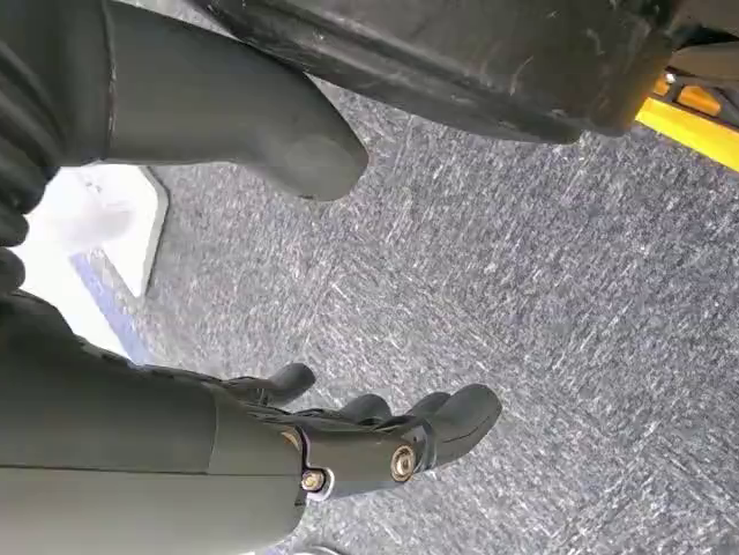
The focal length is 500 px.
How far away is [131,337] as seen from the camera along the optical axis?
1436 millimetres

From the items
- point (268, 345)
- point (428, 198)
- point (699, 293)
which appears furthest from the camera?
point (268, 345)

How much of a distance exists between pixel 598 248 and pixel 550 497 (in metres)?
0.35

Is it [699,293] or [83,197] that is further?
[83,197]

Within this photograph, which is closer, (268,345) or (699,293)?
(699,293)

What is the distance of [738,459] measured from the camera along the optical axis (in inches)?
22.12

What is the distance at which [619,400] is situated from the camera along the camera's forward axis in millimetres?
625

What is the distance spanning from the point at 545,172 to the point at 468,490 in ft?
1.61

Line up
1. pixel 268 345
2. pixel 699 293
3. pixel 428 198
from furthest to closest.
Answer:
pixel 268 345 > pixel 428 198 > pixel 699 293

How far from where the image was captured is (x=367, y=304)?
865mm

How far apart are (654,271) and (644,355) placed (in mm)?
103

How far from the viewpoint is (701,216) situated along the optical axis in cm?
55.9

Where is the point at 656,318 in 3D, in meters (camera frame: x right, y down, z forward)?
(0.342, 0.049, 0.592)

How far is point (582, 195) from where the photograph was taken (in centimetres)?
63.2

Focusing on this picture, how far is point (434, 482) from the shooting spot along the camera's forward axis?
841 mm

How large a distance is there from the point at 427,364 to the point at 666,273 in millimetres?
364

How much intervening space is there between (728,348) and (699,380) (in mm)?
48

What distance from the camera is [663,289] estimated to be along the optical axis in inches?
23.06

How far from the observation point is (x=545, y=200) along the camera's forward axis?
25.99 inches

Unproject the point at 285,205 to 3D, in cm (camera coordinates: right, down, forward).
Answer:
(-16.3, -14.0, 97.4)

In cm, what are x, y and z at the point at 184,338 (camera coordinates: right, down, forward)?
(-46.7, 15.3, 125.4)

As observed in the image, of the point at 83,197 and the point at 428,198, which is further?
the point at 83,197

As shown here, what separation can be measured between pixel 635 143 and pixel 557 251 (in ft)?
0.51
